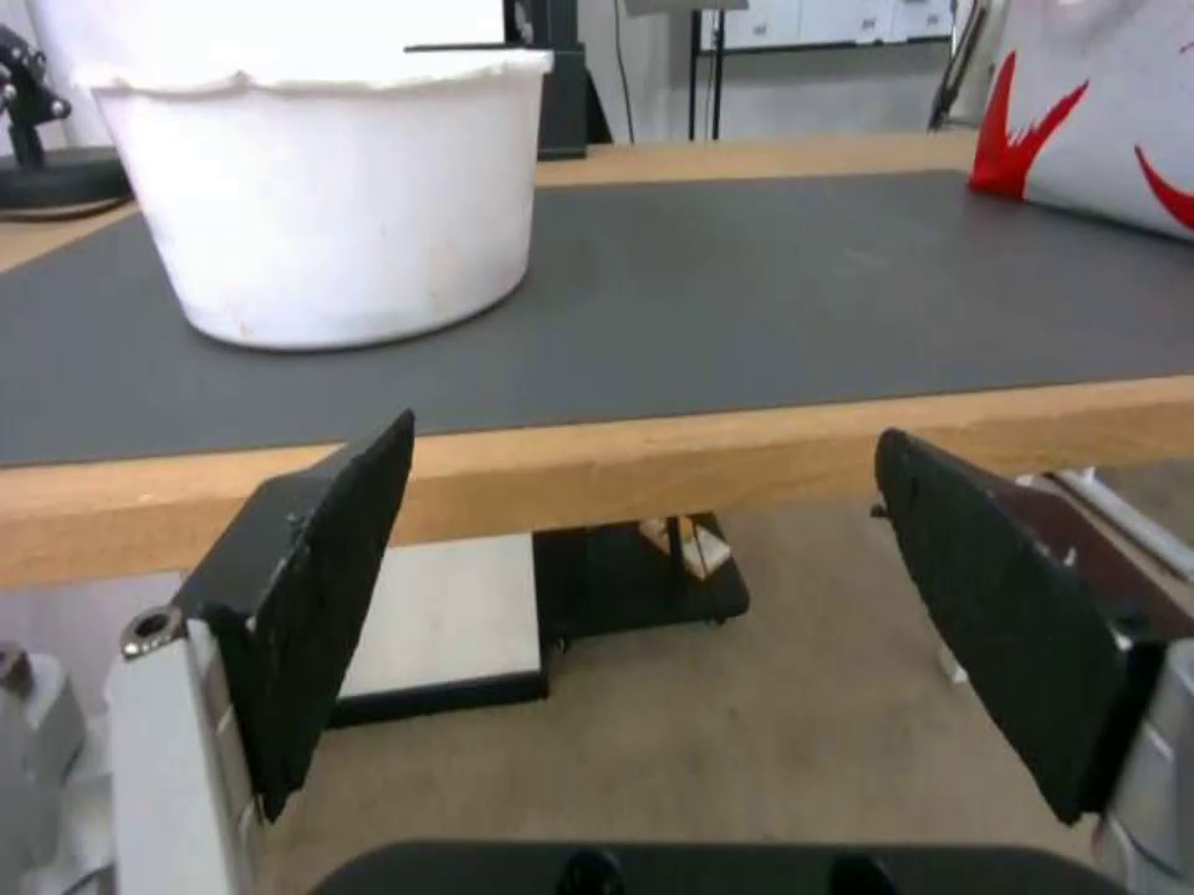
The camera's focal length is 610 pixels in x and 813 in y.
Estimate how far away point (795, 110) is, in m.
3.113
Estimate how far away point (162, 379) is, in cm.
27.7
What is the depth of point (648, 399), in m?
0.257
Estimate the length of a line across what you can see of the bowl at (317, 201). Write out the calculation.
True size: about 18.5 cm
Edge pixels: (142, 209), (533, 192)
Size in the image = sqrt((533 - 142)^2 + (209 - 192)^2) = 391 px
